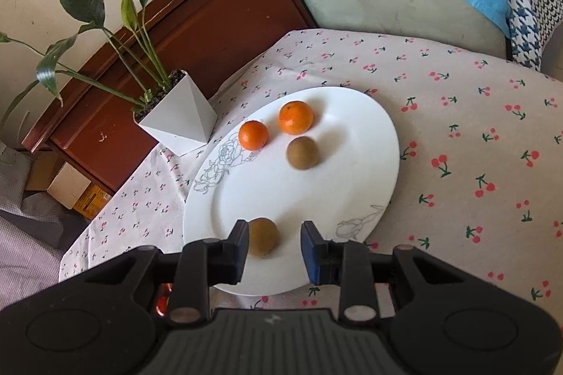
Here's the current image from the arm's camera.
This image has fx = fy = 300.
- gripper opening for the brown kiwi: 2.6 centimeters
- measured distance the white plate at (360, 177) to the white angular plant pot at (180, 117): 23.4 centimeters
